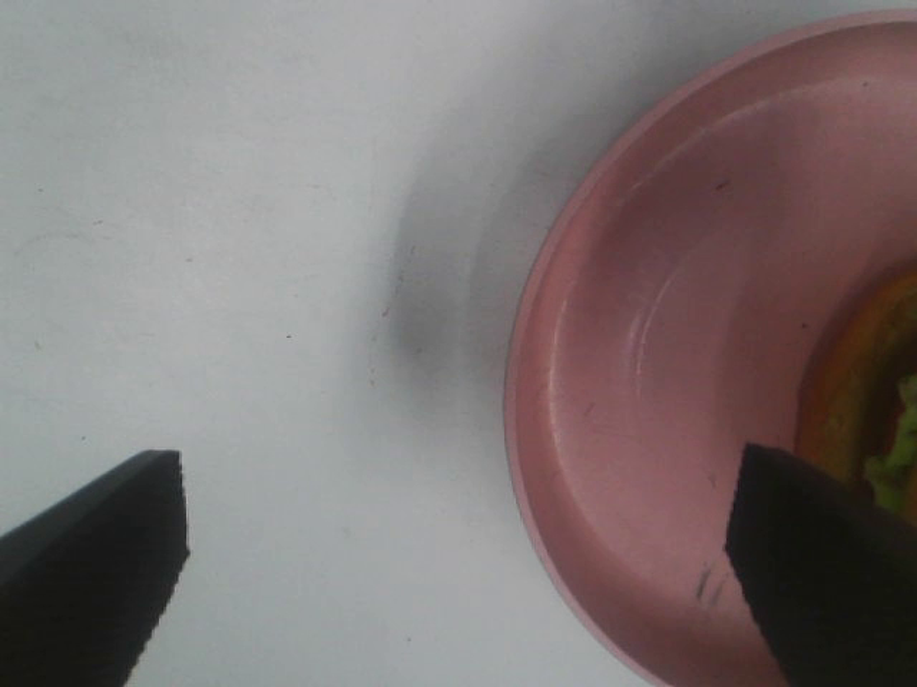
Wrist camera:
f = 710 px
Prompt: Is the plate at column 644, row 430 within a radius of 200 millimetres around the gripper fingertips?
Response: yep

